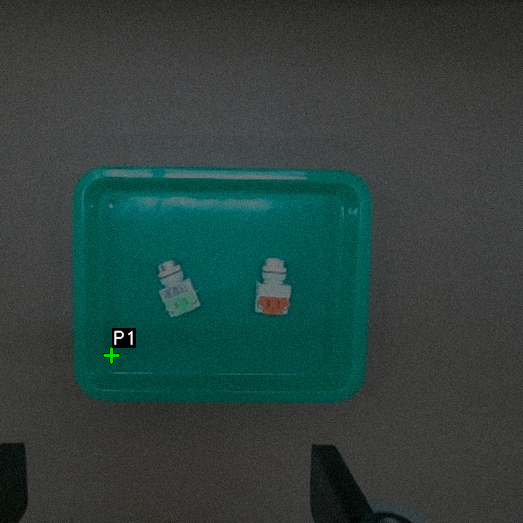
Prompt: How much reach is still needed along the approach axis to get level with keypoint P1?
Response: ~401 millimeters.

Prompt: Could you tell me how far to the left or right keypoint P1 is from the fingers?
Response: Left by 96 millimeters.

